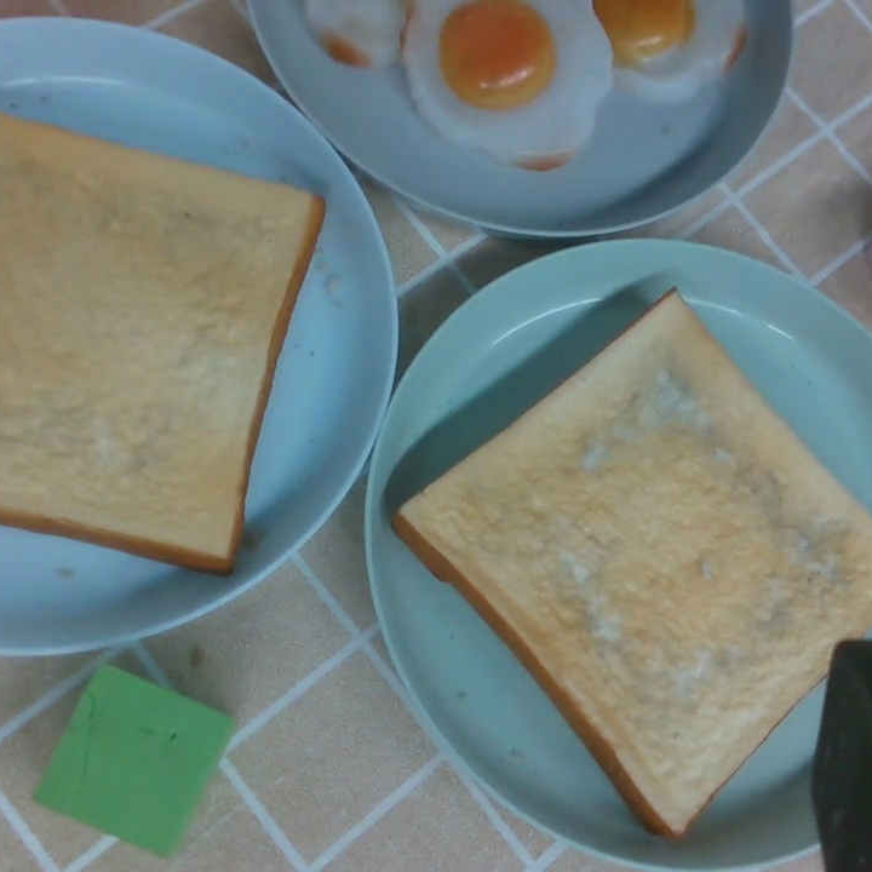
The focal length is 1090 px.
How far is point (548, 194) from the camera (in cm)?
37.8
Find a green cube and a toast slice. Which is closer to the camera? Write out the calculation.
Green cube: pixel (137, 755), depth ≈ 26.0 cm
Toast slice: pixel (40, 397), depth ≈ 30.4 cm
Compare the depths: 26.0 < 30.4
Closer to the camera: green cube
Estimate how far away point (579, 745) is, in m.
0.32
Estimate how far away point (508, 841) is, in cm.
30.6
